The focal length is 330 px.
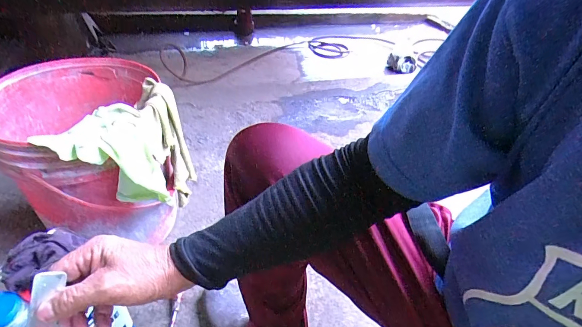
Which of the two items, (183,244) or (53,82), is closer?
(183,244)

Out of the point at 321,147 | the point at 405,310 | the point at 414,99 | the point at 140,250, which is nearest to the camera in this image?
the point at 414,99

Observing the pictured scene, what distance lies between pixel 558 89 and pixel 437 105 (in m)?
0.076

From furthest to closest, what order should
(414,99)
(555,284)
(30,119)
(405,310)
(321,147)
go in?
(30,119) → (321,147) → (405,310) → (414,99) → (555,284)

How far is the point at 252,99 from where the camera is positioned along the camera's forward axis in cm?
134.4

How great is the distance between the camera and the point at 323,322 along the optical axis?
69.5 centimetres

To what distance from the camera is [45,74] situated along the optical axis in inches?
26.71

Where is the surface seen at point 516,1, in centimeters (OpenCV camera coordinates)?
(11.8, -8.5, 17.4)

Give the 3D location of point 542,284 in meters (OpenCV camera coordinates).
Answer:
(0.139, 0.067, 0.189)

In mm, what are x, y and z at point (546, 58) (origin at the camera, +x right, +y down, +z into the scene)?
(128, -53, 167)

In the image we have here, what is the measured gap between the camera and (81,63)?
71.4 cm

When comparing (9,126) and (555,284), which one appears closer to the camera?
(555,284)

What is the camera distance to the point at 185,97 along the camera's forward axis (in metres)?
1.348

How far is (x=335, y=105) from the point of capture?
1.430 m

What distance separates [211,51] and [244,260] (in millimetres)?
1896

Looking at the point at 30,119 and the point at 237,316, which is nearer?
the point at 237,316

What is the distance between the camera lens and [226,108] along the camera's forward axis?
1.283 metres

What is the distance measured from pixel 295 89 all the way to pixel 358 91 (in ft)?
0.969

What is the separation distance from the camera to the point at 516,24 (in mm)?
175

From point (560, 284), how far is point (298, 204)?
20.0 centimetres

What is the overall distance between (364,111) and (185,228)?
91.9 cm

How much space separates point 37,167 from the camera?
1.695 ft

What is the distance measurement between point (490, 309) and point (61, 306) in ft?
1.109
